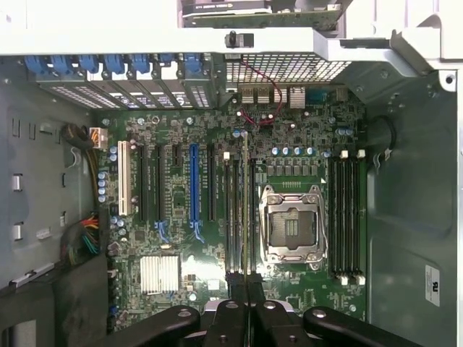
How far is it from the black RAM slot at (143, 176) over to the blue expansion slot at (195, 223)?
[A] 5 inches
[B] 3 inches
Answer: [B] 3 inches
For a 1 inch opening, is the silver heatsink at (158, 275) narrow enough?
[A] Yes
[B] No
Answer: [B] No
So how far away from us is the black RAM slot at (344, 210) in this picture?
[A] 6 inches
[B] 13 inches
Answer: [B] 13 inches
